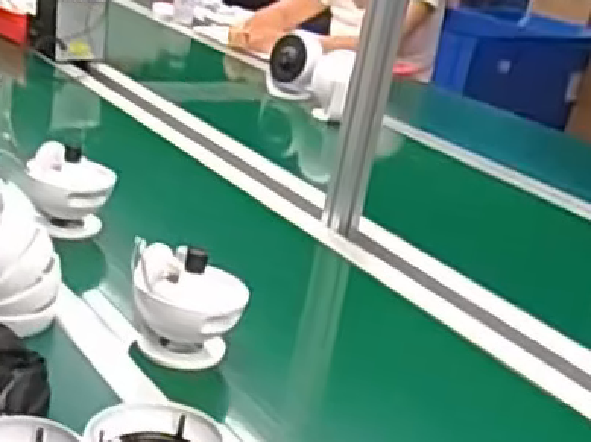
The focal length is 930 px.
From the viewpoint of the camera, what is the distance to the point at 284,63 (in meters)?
2.024

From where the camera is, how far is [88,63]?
1983mm

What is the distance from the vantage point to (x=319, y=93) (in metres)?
1.936

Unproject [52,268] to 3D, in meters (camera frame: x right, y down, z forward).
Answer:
(-0.252, 0.047, 0.942)

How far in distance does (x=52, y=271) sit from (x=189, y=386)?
0.187 metres

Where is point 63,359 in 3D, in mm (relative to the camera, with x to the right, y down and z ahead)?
(-234, 138, 905)

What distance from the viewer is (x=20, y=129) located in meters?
2.141

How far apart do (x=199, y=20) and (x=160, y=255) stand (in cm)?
180.9

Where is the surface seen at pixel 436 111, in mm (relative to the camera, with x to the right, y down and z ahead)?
(355, -275, 2552)

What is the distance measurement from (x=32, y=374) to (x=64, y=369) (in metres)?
0.092

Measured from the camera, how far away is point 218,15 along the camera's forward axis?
2.689 metres

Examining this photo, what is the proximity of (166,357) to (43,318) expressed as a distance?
0.137m

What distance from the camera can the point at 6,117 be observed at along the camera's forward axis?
2.221m

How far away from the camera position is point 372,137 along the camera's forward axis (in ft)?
4.305

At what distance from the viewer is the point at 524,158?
98.46 inches

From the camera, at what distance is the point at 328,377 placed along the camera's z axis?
4.554ft
